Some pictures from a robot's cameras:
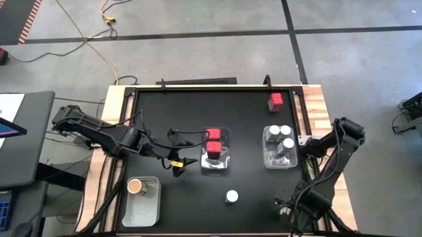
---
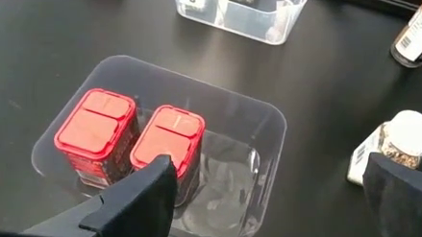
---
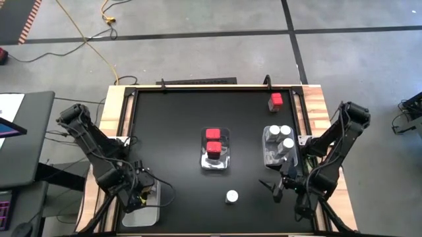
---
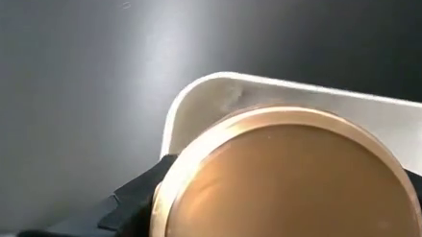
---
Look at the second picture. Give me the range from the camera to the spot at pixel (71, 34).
450 millimeters.

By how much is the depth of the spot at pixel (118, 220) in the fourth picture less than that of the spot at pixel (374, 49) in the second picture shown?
427 millimeters.

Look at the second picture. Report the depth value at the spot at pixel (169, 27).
474 millimeters.

